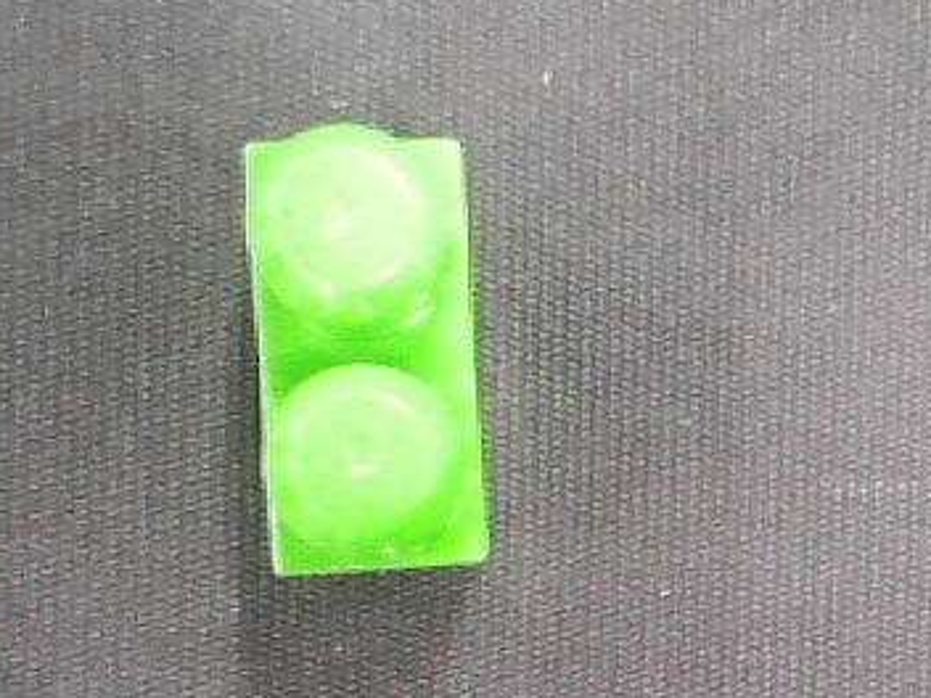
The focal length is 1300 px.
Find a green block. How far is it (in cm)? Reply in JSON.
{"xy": [358, 207], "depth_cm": 18.1}
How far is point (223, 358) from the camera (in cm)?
22.6
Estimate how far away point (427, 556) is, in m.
0.197
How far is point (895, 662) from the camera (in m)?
0.240
